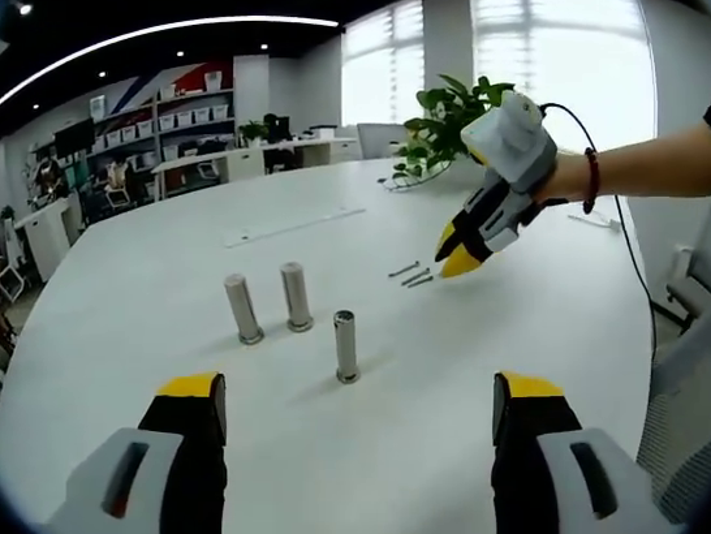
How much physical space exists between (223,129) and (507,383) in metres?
5.44

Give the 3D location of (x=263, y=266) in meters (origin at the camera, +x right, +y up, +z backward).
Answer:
(-0.126, 0.000, -0.366)

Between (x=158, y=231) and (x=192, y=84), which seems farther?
(x=192, y=84)

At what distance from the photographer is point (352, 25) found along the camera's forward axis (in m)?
3.25

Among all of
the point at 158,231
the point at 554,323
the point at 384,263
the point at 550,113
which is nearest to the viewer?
the point at 554,323

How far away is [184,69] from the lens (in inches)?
134.92

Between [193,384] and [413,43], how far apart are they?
3.82m

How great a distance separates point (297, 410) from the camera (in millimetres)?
178

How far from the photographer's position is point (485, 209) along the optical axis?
0.27 m

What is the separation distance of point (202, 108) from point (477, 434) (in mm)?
5476

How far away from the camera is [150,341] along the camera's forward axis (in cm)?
22.5

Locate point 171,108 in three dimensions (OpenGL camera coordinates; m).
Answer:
(-3.298, 2.788, -3.490)

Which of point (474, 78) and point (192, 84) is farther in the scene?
point (192, 84)

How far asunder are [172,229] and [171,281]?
0.850ft

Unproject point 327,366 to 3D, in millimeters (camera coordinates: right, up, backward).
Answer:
(-23, -83, -217)

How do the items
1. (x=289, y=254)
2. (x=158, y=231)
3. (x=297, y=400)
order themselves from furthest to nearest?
(x=158, y=231), (x=289, y=254), (x=297, y=400)

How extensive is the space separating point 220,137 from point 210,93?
2.996 ft

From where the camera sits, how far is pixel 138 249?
42.9 cm

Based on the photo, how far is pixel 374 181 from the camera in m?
0.82

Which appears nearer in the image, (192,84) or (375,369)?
(375,369)

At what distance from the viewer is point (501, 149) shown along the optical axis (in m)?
0.19

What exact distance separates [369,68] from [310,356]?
14.262 feet

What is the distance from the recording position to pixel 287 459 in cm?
14.3
